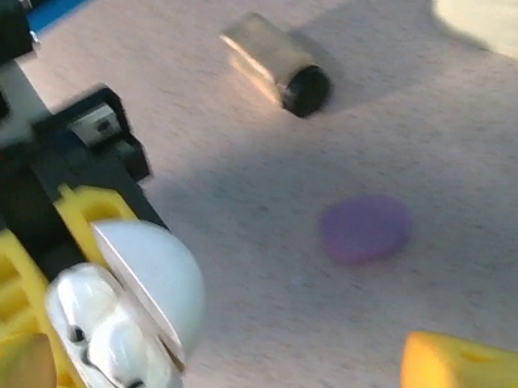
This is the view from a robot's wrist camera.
If the robot picked up the flat purple pebble, it would carry it to the brass-toned stub by moving it to the left in the frame.
Sliding the brass-toned stub over to the flat purple pebble would move it in the image in this vertical direction: down.
